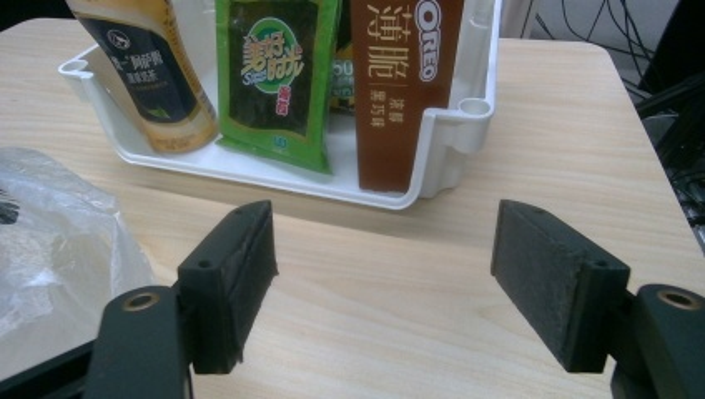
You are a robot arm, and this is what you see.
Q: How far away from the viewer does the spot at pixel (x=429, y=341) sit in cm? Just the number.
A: 19.0
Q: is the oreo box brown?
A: Yes, the Oreo box is brown.
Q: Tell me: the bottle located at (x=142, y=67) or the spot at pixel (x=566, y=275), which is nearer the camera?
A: spot at pixel (x=566, y=275)
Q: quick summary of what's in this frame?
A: A white tray with a bottle and packaged snacks sits on a light wood-look table, with a plastic bag to the left and two dark gripper fingers in front.
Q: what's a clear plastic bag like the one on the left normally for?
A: Carrying or holding items.
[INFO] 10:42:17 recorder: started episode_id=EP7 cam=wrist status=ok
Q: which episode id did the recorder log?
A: The recorder logged episode id EP7.
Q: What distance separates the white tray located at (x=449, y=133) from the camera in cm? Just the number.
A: 19.6
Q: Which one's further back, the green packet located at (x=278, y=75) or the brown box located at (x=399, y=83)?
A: green packet
